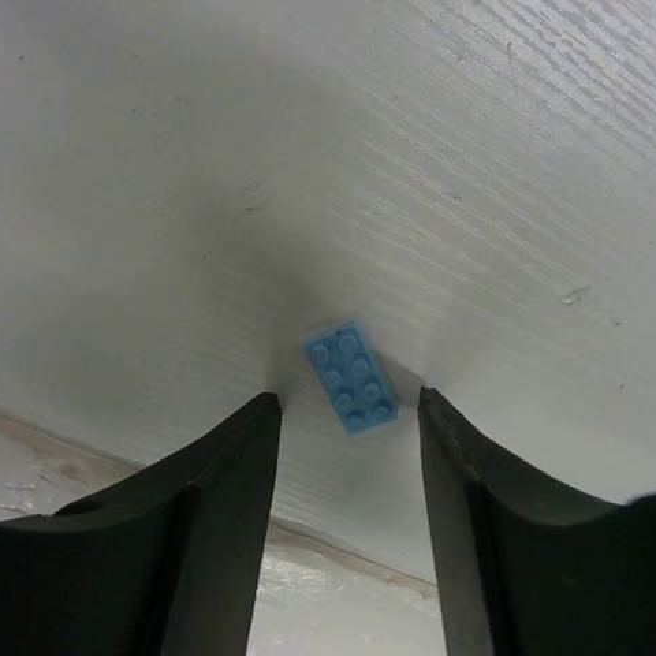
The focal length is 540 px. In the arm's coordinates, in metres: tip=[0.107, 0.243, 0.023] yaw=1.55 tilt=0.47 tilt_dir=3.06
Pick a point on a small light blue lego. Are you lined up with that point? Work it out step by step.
Small light blue lego: at (360, 395)
Spot straight below the gripper: (348, 400)
Gap right in the image ≈ 0.004 m
Gap up in the image ≈ 0.001 m
Image right, in the arm's axes = (cos(yaw), sin(yaw)) = (cos(1.55), sin(1.55)) = (0.021, 1.000)
Image up, in the arm's axes = (-sin(yaw), cos(yaw)) = (-1.000, 0.021)
Move = gap right × image right + gap up × image up = 0.004 × (0.021, 1.000) + 0.001 × (-1.000, 0.021) = (-0.001, 0.004) m
Target = tip + move = (0.107, 0.243) + (-0.001, 0.004) = (0.106, 0.247) m
Length of the move = √((-0.001)² + 0.004²) = 0.004 m
Lined up (within 0.02 m)? 0.004 < 0.02, so yes
